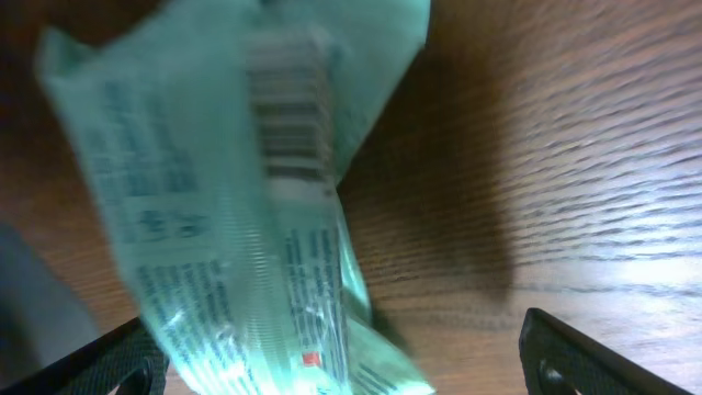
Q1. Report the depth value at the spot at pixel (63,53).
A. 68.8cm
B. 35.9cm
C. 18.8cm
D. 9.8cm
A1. D.

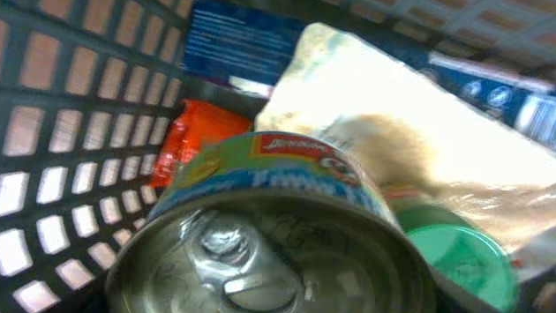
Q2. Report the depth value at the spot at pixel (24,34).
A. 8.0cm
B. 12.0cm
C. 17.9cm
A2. B.

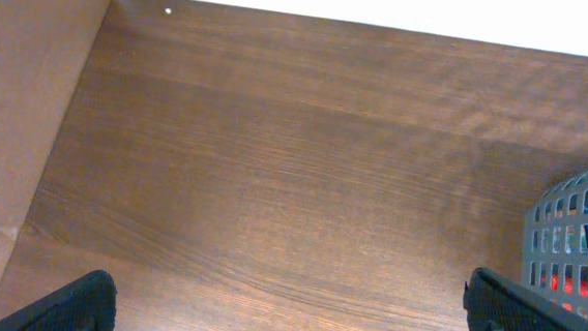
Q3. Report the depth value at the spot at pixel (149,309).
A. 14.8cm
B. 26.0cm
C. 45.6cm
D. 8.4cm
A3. C.

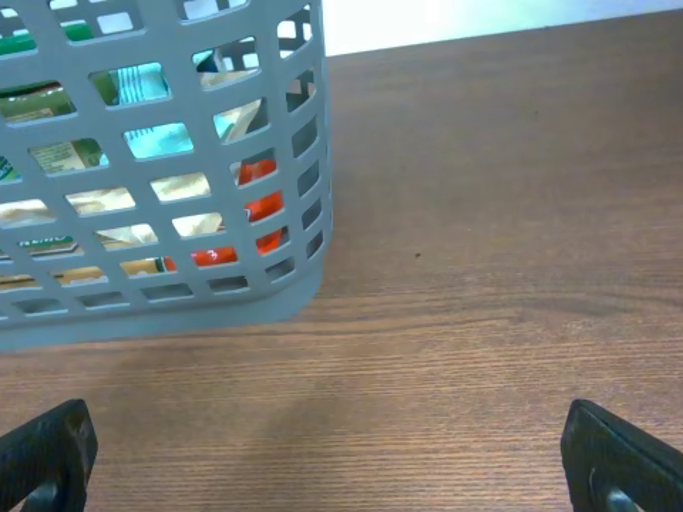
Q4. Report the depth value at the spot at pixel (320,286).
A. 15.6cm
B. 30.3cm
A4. B.

